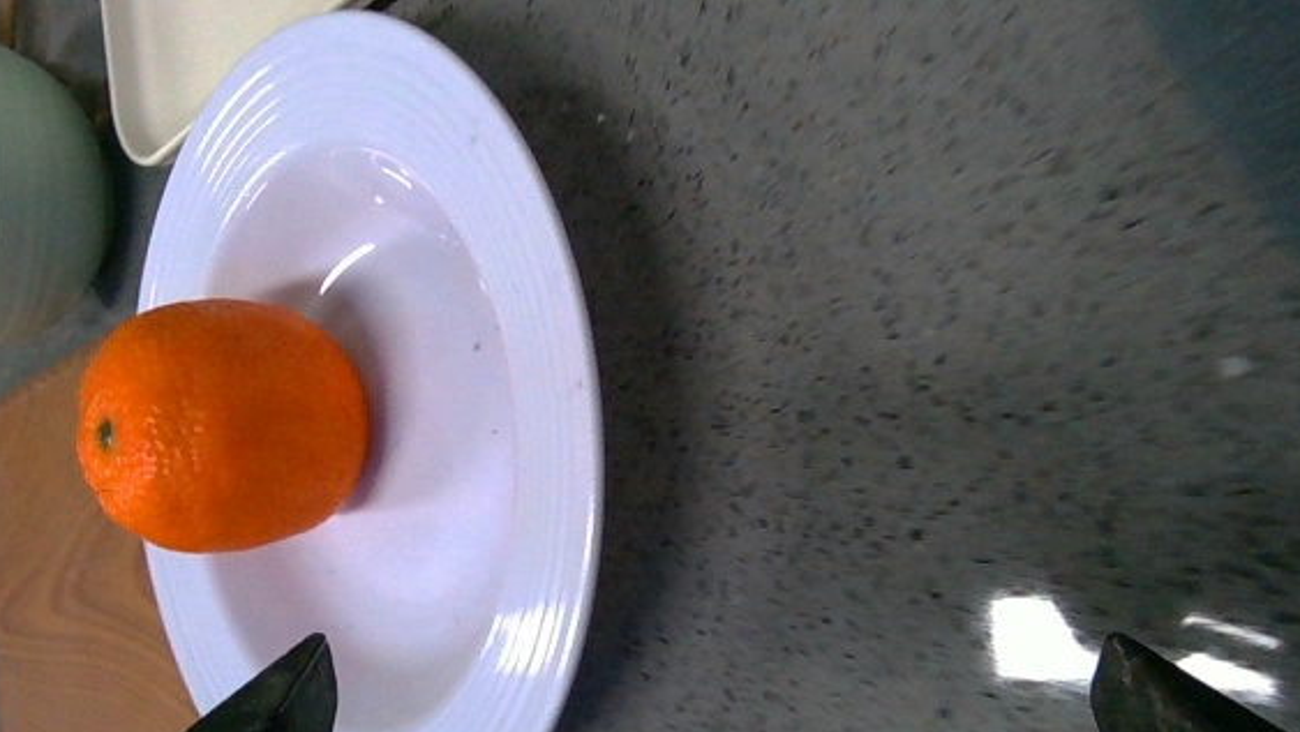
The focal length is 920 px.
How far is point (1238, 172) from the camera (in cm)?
13.8
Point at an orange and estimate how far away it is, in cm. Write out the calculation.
Position in the image: (220, 439)
Edges: (222, 299), (222, 550)
Apparent size = 550 − 299 = 251 px
True size ≈ 6.9 cm
Depth = focal length × true size ÷ apparent size = 920 × 6.9 ÷ 251 = 25.3 cm
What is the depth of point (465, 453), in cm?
25.0
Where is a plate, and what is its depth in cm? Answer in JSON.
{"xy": [354, 185], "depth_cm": 25.8}
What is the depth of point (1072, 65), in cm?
15.4
